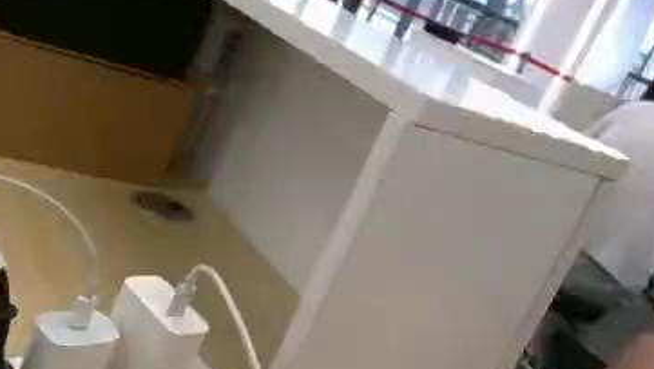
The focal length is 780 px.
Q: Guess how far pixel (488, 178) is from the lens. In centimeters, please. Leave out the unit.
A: 45
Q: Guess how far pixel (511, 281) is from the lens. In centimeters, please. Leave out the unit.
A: 51
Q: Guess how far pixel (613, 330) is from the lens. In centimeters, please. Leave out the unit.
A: 211
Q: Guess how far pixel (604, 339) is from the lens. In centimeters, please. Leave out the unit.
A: 210
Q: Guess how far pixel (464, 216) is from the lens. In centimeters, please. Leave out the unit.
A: 46
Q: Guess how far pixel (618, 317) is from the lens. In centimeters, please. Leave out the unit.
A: 212
